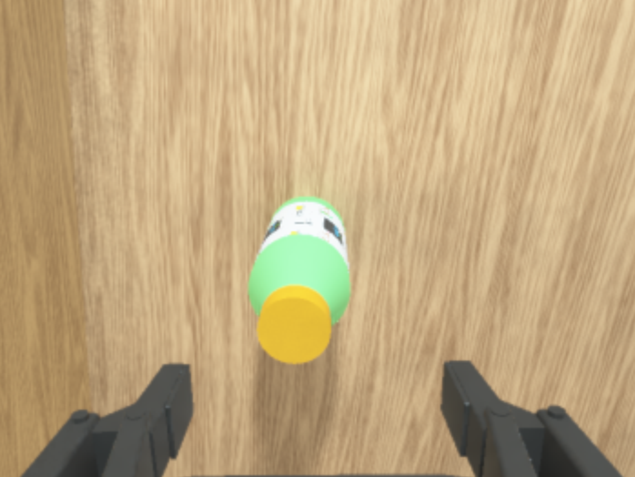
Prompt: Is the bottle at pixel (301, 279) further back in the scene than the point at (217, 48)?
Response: No

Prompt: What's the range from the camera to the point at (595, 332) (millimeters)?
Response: Approximately 360 mm

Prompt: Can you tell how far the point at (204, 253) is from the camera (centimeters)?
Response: Approximately 34.8 cm

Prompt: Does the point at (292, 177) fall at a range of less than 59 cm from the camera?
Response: Yes

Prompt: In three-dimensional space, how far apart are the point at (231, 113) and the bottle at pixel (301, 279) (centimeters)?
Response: Approximately 14.0 cm

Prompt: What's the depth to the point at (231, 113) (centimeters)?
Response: Approximately 32.1 cm

